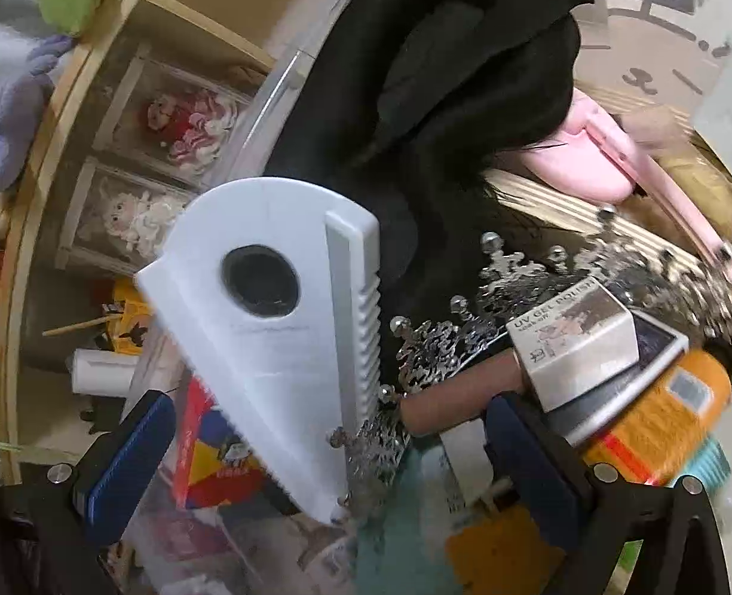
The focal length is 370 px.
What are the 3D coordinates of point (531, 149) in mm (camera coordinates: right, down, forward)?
(62, -54, 119)

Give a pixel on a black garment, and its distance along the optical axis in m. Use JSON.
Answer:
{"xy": [455, 73], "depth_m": 0.106}

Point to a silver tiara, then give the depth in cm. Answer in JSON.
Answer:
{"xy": [449, 330], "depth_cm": 12.8}

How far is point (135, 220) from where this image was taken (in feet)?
1.501

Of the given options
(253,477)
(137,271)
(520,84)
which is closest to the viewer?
(520,84)

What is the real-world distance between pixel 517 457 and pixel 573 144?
11.2cm

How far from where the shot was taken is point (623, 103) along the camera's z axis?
119 millimetres

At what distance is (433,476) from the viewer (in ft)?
0.428

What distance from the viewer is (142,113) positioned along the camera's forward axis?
42.5cm

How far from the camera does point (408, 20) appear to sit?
4.45 inches

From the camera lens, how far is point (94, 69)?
25.8cm

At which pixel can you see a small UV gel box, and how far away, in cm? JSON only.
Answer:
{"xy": [575, 348], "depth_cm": 10.2}

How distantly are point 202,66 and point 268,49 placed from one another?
0.615 feet

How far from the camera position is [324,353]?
4.83 inches

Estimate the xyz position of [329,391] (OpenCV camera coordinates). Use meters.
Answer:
(-0.013, 0.034, 0.129)

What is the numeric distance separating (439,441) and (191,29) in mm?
477

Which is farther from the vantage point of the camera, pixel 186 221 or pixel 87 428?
pixel 87 428

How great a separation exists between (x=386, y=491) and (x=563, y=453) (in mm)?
86

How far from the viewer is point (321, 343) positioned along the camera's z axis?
121 millimetres

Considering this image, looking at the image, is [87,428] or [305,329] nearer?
[305,329]
